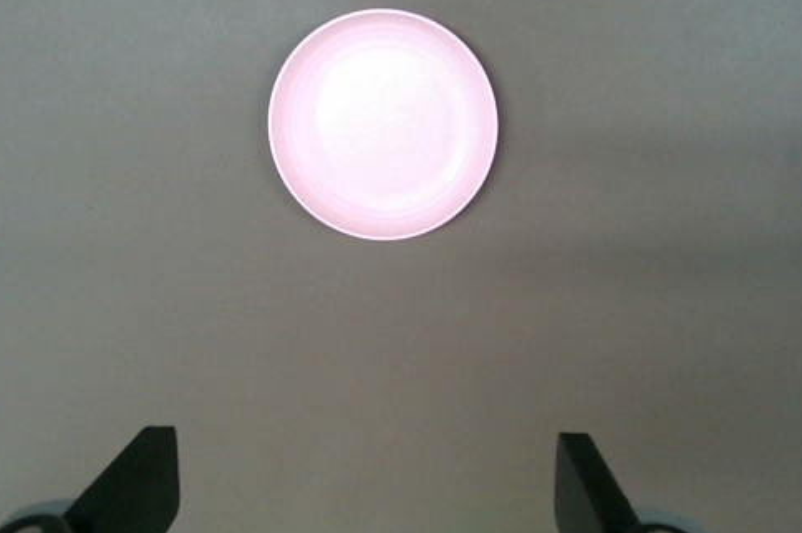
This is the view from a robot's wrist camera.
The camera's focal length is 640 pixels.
(1) What's the spacing between the jaw tips and the pink plate at [381, 103]?
Solution: roughly 43.2 centimeters
